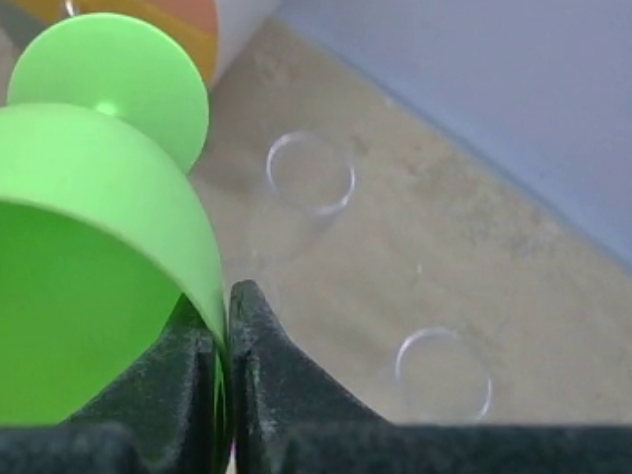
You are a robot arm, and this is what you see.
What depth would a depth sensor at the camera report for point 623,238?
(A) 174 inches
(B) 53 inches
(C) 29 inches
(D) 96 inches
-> C
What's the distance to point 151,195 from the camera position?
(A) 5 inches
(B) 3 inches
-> A
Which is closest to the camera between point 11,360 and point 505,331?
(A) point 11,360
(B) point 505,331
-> A
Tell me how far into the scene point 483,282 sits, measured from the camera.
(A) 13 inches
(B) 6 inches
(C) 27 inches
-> C
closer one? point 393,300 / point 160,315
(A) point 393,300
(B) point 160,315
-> B
